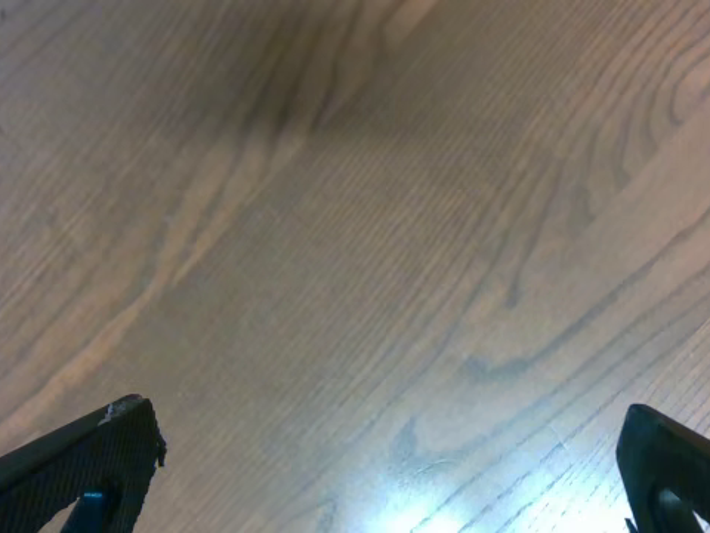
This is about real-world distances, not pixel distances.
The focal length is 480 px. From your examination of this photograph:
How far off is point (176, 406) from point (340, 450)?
0.118 meters

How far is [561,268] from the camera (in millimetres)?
312

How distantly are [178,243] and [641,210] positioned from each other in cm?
31.7

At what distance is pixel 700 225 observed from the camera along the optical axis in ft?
0.992

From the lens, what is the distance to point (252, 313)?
33.5 cm

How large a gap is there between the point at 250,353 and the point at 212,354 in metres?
0.027

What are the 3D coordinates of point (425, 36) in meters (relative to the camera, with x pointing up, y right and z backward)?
(0.160, 0.049, -0.330)

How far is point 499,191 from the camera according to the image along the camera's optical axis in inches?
12.55

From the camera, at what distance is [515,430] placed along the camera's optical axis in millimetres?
311

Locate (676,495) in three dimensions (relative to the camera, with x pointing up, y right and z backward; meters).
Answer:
(-0.037, 0.052, -0.075)

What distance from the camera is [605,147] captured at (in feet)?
1.023

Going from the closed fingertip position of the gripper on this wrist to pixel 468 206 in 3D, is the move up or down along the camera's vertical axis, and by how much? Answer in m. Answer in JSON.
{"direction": "up", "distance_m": 0.075}

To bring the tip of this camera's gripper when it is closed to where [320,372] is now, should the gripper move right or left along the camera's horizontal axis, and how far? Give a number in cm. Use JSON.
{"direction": "left", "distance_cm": 2.8}

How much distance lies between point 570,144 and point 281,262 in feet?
0.694

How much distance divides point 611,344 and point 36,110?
0.439 m

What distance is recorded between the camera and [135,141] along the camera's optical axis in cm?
35.2

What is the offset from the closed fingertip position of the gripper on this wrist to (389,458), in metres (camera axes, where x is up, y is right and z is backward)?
(-0.093, 0.018, -0.225)

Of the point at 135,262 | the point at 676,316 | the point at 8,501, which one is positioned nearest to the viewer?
the point at 8,501

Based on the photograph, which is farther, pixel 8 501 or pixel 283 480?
pixel 283 480

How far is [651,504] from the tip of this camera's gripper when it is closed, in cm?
5.0

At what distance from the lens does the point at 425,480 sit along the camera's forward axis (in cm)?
31.6

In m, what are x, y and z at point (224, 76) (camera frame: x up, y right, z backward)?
(0.136, -0.093, -0.346)

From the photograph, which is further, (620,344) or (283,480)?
(283,480)

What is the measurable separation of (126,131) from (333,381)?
0.232 metres

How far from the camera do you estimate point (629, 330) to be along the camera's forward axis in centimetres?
30.5

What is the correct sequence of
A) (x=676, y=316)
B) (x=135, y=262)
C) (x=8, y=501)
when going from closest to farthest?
(x=8, y=501), (x=676, y=316), (x=135, y=262)

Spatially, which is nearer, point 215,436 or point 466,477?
point 466,477
